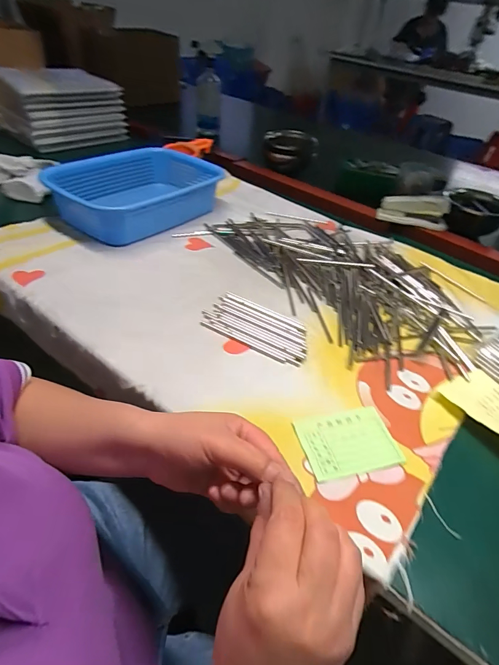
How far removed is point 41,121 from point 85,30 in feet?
2.070

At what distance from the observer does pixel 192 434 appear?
10.95 inches

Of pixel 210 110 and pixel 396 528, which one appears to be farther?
pixel 210 110

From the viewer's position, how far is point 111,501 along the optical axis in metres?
0.481

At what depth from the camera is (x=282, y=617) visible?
0.186 meters

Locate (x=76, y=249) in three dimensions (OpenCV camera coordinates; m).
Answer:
(-0.267, -0.128, 0.582)

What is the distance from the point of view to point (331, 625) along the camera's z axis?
189 millimetres

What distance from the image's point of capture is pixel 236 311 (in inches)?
19.87

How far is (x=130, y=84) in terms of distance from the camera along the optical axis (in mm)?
1277

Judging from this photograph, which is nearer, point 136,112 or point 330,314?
point 330,314

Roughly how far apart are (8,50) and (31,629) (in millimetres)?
1334

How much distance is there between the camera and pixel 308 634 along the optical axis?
18.4 cm

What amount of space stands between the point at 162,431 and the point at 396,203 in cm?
63.4

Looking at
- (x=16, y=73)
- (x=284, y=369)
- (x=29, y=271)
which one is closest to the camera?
(x=284, y=369)

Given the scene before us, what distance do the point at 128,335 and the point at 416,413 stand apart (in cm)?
34.0

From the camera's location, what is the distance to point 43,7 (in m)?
1.227

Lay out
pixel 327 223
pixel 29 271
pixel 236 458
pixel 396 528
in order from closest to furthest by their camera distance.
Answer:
1. pixel 236 458
2. pixel 396 528
3. pixel 29 271
4. pixel 327 223

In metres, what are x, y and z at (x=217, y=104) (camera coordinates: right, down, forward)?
(-0.094, -0.668, 1.103)

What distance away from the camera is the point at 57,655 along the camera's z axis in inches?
8.60

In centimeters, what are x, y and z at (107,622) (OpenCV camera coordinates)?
(-10.1, 20.6, 26.8)

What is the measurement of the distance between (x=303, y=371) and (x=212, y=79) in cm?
98.4

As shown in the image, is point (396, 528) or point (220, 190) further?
point (220, 190)

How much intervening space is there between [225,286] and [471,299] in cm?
37.5
